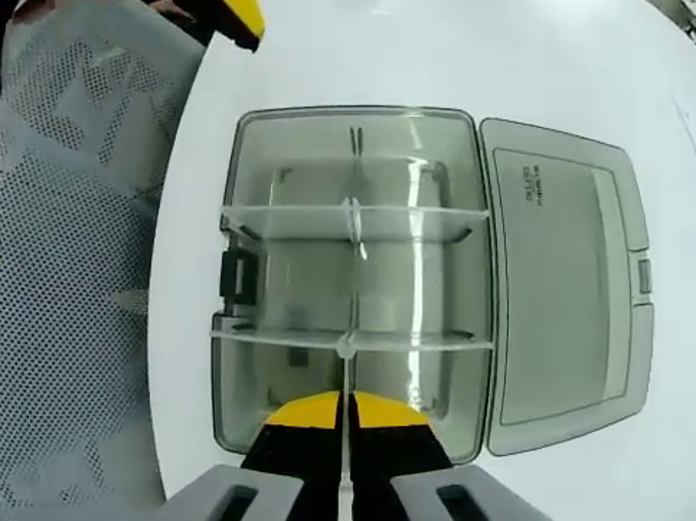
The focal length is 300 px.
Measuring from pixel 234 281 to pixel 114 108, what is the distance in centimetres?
20.3

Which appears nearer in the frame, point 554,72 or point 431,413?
point 431,413

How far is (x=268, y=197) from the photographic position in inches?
6.68

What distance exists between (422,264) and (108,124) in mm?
265

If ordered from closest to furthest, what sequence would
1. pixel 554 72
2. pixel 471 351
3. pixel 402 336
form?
pixel 471 351
pixel 402 336
pixel 554 72

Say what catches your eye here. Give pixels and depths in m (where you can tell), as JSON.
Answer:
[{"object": "open box", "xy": [348, 153], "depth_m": 0.169}, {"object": "thin clear divider", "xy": [343, 383]}]

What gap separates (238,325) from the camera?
132 mm

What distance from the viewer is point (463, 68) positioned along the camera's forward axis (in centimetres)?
18.6

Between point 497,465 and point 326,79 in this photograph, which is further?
point 326,79

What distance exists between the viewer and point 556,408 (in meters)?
0.121

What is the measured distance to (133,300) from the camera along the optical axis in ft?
0.641

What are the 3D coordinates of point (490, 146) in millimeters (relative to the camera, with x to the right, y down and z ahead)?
(73, -58, 135)

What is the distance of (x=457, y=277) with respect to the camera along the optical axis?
15.4cm

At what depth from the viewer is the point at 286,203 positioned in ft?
0.558

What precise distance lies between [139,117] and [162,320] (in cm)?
17.5

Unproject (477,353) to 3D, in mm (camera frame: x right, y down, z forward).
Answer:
(58, 41, 123)

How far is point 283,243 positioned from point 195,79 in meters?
0.175

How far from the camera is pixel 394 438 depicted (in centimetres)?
7.4
